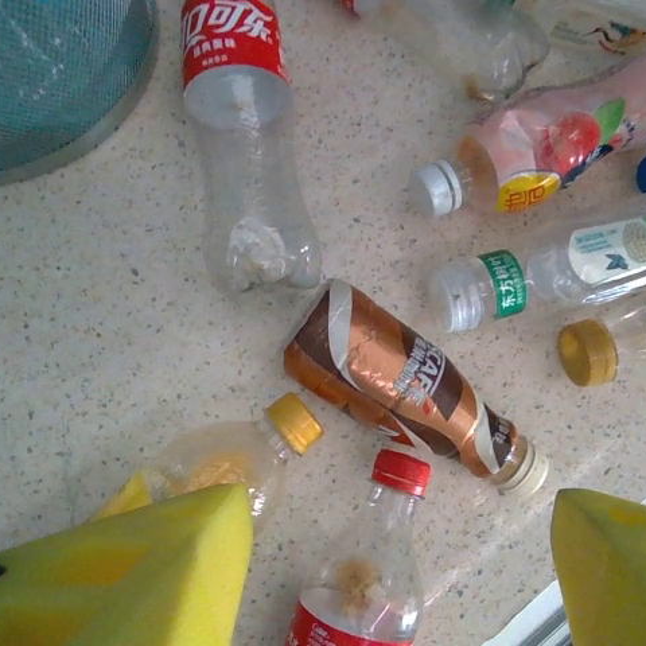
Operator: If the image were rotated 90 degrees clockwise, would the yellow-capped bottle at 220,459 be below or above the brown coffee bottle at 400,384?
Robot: above
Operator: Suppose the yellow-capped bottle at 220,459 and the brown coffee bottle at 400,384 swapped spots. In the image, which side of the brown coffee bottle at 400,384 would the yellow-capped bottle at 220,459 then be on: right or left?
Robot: right
